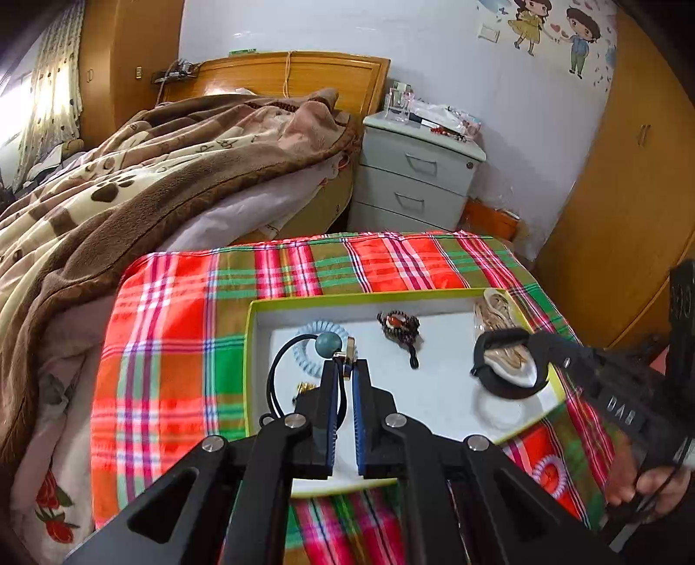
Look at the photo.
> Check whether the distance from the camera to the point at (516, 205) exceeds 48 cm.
yes
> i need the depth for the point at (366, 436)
The point at (366, 436) sits about 7 cm away.
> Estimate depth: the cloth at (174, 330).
It's about 21 cm away.
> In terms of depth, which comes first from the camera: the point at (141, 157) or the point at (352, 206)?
The closer one is the point at (141, 157).
